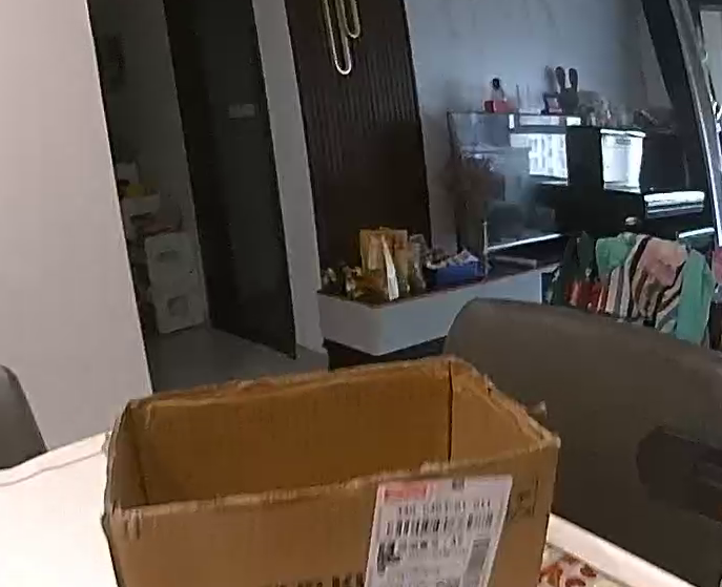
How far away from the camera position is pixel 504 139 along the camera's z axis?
333.7 centimetres

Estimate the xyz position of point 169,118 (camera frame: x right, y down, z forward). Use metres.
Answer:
(-1.070, -1.074, 3.638)

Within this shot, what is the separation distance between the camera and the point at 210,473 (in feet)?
1.373

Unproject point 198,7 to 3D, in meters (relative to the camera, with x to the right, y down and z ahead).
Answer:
(-0.761, -1.557, 3.150)

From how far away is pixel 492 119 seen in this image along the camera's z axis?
3.261 m

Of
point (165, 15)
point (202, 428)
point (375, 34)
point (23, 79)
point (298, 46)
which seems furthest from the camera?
point (165, 15)

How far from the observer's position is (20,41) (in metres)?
1.266

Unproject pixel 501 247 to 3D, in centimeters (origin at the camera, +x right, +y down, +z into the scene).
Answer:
(75.0, -26.1, 338.4)

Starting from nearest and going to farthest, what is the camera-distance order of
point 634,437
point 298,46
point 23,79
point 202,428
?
point 202,428 → point 634,437 → point 23,79 → point 298,46

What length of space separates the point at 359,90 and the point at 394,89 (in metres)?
0.205

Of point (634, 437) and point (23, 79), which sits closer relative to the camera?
point (634, 437)

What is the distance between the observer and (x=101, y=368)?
149.1cm

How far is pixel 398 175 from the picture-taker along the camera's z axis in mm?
3008

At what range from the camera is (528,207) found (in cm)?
352.9

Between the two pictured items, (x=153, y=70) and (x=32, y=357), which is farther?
(x=153, y=70)

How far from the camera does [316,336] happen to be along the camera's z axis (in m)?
2.977

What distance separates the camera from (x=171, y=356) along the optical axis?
3308 mm

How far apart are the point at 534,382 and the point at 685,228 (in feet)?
12.714

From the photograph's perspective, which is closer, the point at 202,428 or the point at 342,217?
the point at 202,428

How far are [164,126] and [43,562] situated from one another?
3.591 metres

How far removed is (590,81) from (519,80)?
0.786 meters

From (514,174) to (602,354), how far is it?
298.5cm

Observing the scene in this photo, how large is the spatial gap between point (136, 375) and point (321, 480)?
1.241 metres
